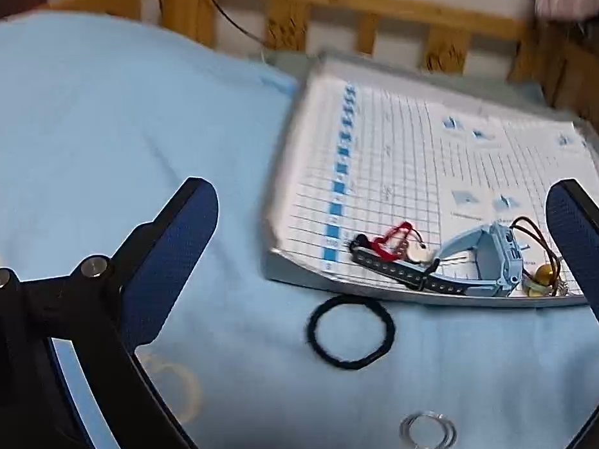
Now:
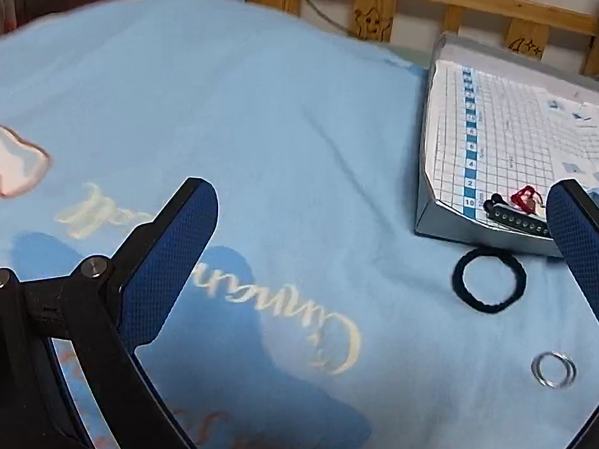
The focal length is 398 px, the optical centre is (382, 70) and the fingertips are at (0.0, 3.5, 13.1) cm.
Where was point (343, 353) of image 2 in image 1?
[181, 405]
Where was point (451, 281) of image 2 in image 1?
[305, 333]
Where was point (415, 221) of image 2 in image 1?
[264, 265]
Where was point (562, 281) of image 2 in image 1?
[443, 332]
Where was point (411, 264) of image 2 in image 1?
[258, 313]
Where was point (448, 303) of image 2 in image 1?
[299, 358]
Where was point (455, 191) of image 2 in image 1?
[315, 230]
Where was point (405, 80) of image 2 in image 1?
[274, 101]
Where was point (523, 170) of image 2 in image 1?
[401, 203]
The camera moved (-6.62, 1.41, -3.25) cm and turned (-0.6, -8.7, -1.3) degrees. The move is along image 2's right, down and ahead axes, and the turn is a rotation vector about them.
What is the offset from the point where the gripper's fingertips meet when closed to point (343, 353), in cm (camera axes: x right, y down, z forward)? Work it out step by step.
Match in image 1: (181, 405)
Lens distortion: too large to triangulate
Depth by eye ≈ 17.8 cm
Right of the camera ≈ -2.1 cm
Down from the camera ≈ 15.6 cm
From the fingertips = (right, down, depth) - fingertips = (-2.1, 15.6, 17.8) - (0.0, 3.5, 13.1) = (-2.1, 12.1, 4.7) cm
Between the fingers? no
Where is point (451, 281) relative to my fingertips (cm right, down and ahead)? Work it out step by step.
Match in image 1: (305, 333)
Lens distortion: too large to triangulate
Depth by eye ≈ 23.8 cm
Right of the camera ≈ 4.7 cm
Down from the camera ≈ 14.2 cm
From the fingertips = (right, down, depth) - fingertips = (4.7, 14.2, 23.8) - (0.0, 3.5, 13.1) = (4.7, 10.7, 10.7) cm
Between the fingers? no
